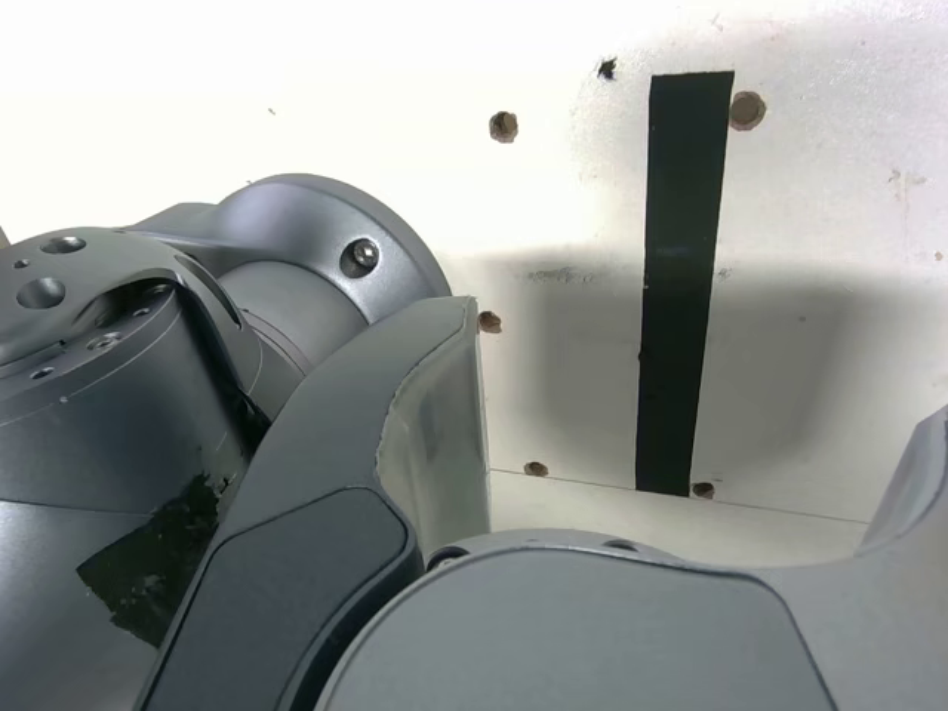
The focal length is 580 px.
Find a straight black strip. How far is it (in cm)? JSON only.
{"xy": [689, 104], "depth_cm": 15.0}
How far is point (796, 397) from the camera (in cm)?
18.7
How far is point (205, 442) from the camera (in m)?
0.131
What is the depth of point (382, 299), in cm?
19.3
